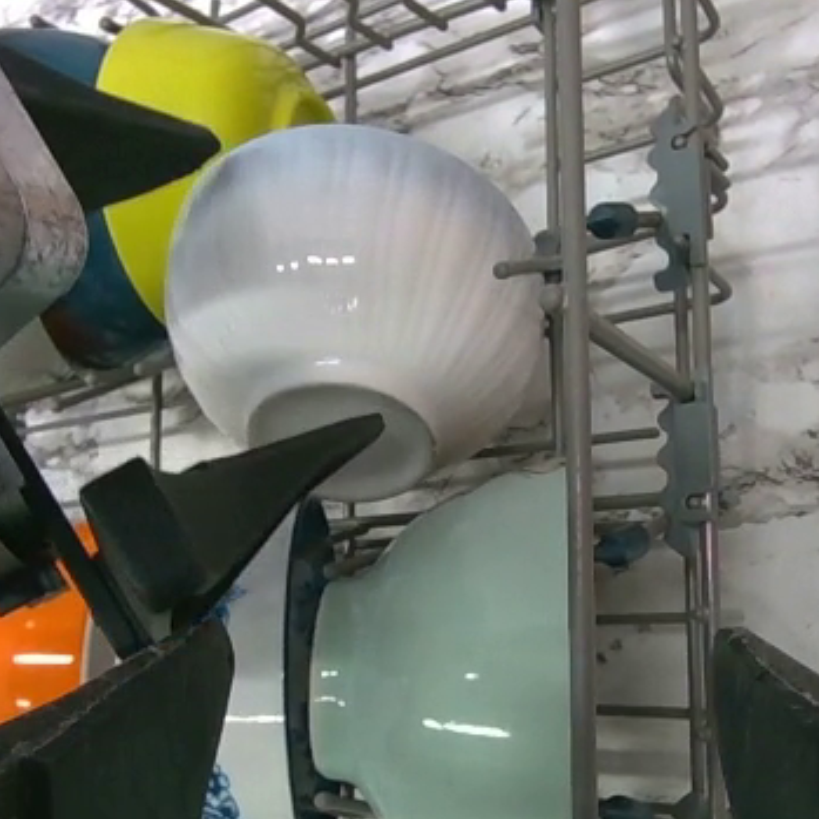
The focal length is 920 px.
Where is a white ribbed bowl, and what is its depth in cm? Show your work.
Location: (334, 289)
Endpoints: (191, 200), (517, 406)
Apparent size = √((517 - 191)² + (406 - 200)²) = 386 px
Real size ≈ 10.8 cm
Distance from the camera = focal length · real size / apparent size = 920 · 10.8 / 386 = 25.7 cm
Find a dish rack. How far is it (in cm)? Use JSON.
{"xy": [355, 19], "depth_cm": 40.9}
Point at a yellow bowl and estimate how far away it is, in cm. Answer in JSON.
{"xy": [219, 78], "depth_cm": 29.0}
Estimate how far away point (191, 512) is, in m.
0.174
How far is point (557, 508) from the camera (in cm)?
21.1
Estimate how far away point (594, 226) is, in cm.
21.6
